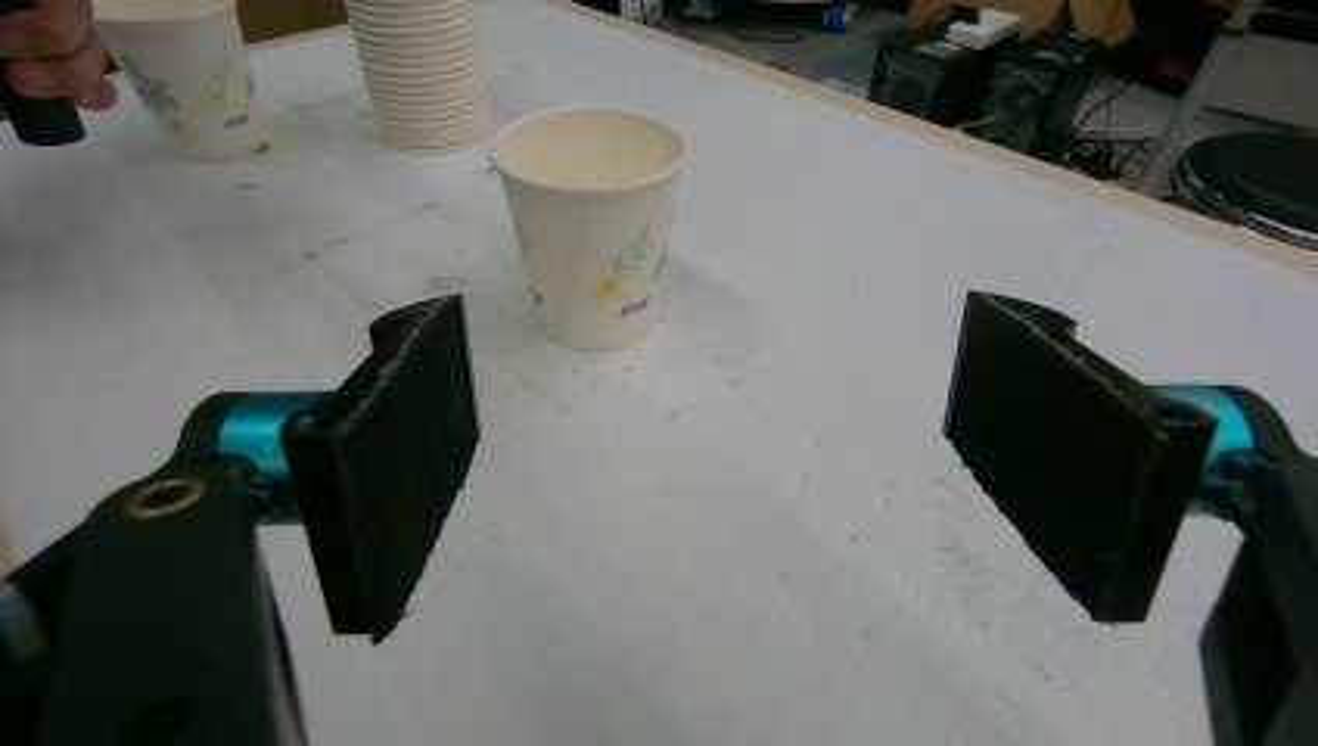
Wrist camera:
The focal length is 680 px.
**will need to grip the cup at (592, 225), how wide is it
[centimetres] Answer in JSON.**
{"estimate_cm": 5.8}

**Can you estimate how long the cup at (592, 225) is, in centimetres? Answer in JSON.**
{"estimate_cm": 9.8}

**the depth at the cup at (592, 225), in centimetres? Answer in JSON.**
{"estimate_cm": 23.7}

